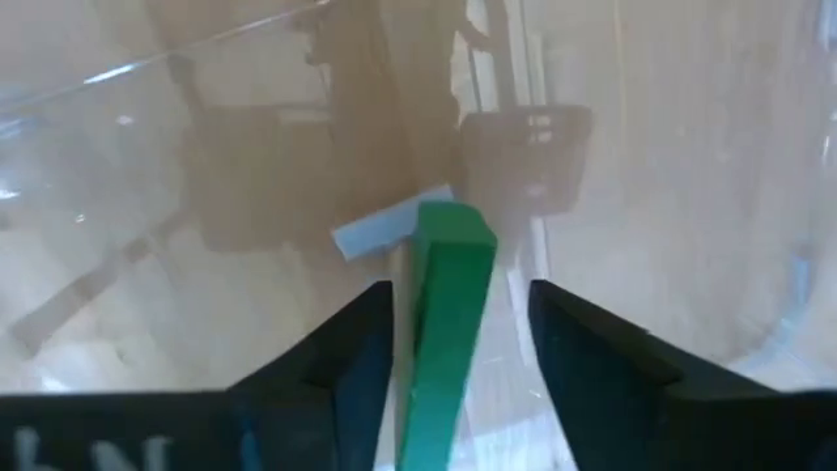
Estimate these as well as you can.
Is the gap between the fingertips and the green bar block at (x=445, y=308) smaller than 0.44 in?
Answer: no
